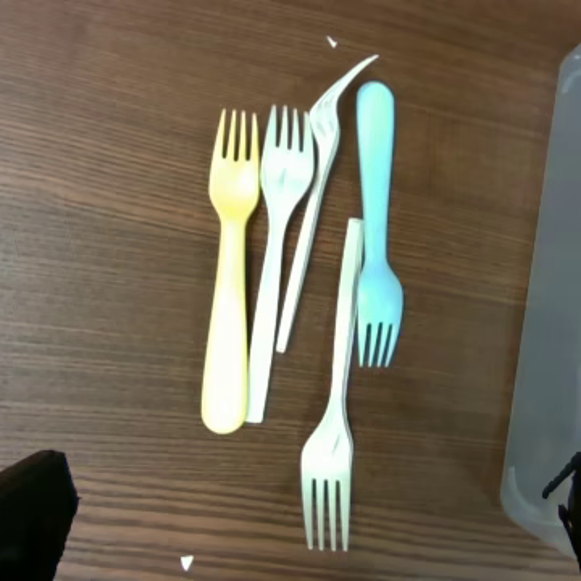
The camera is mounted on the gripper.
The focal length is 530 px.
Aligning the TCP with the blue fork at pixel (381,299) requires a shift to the right.
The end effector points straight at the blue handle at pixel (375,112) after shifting 0.029m right and 0.034m up.
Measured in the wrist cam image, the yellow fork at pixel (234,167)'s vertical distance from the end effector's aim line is 0.011m up.
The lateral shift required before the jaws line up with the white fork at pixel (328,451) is 0.003m right.
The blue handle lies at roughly 0.291m from the camera.
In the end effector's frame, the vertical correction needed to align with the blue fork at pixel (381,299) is 0.052m down.
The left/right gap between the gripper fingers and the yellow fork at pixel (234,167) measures 0.045m left.
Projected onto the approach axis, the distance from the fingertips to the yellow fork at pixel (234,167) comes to 0.198m.
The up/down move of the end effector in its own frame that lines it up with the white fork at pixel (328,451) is 0.116m down.
